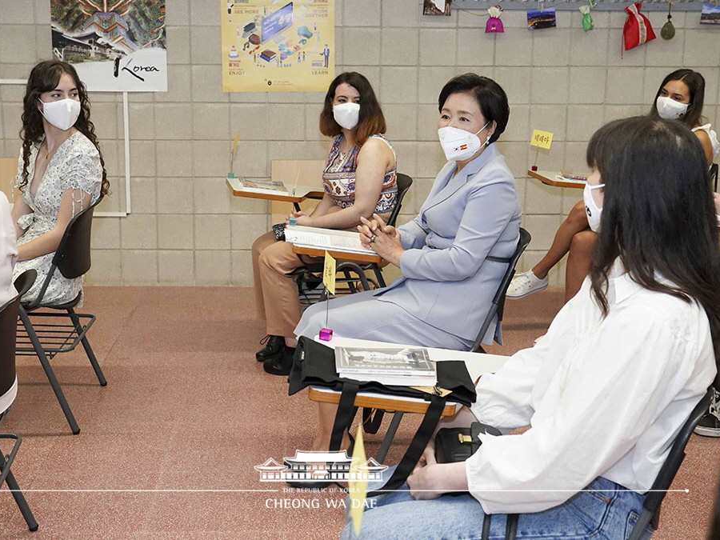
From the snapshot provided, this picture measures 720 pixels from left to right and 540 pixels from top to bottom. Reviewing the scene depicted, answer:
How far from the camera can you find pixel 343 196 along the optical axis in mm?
3834

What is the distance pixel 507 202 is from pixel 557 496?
4.45 feet

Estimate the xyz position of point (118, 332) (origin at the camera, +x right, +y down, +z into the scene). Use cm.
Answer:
(-120, 31, 412)

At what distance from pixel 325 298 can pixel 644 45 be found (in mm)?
2606

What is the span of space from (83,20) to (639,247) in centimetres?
400

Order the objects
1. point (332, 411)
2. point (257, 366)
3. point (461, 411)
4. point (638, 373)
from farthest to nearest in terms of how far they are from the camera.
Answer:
point (257, 366) → point (332, 411) → point (461, 411) → point (638, 373)

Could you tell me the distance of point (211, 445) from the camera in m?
2.87

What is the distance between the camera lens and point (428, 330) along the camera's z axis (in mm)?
2649

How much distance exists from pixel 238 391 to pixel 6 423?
2.90 ft

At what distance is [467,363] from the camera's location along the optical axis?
2006 mm

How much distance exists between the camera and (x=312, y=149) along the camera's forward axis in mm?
4899

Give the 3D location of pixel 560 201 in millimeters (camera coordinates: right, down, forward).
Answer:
(1191, -410, 5065)

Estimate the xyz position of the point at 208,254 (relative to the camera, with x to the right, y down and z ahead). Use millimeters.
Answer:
(-914, -92, 5039)

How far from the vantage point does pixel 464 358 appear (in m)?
2.04

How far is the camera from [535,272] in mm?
4400

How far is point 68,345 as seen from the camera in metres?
3.44

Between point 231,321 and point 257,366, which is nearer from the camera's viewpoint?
point 257,366

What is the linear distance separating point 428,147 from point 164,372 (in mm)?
2168

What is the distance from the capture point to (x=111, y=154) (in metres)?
4.83

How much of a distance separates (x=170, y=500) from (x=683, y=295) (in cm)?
162

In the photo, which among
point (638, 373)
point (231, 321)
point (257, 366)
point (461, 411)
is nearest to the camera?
point (638, 373)

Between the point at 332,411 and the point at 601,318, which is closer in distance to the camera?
the point at 601,318

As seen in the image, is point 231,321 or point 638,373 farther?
point 231,321
